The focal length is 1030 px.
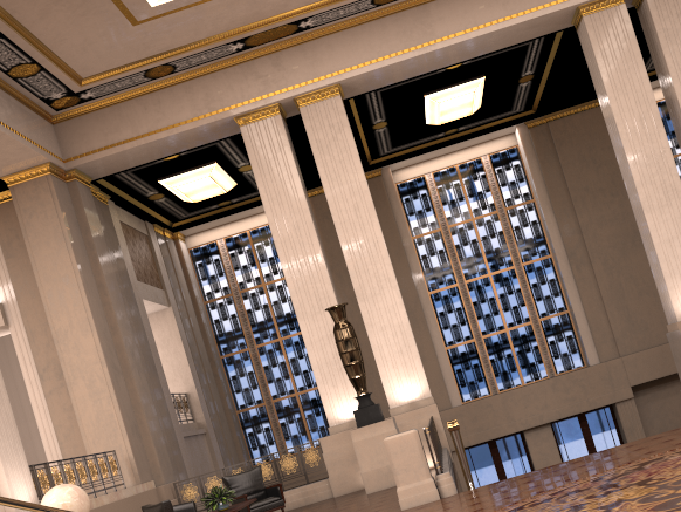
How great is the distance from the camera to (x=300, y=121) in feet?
60.6

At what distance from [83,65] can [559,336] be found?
1254 centimetres

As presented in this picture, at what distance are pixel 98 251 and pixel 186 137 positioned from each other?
237cm

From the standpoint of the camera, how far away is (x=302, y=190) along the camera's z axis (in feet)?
55.7

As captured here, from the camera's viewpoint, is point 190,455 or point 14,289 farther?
point 190,455

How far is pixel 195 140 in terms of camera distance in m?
17.8

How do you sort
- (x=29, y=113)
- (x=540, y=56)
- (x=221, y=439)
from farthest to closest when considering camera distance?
(x=221, y=439) > (x=540, y=56) > (x=29, y=113)

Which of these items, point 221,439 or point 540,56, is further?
point 221,439

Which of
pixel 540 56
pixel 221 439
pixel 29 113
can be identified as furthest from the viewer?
pixel 221 439

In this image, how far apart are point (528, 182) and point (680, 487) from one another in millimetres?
17473

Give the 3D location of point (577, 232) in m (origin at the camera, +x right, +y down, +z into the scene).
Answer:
(5.31, -0.51, 23.16)

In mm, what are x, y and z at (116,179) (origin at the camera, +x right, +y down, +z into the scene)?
(-4064, -1351, 19184)

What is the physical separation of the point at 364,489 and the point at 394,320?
8.99 feet

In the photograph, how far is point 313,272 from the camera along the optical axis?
16.8 meters

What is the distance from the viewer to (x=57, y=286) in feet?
53.9

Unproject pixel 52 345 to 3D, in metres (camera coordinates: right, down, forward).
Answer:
(-4.74, 1.47, 17.06)

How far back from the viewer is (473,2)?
16940mm

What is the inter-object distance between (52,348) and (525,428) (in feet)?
34.5

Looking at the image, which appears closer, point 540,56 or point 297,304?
point 297,304

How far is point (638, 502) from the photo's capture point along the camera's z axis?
6934 millimetres

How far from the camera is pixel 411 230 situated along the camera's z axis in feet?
79.3

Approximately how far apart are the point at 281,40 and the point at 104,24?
322 cm

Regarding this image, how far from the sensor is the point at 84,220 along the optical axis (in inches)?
680
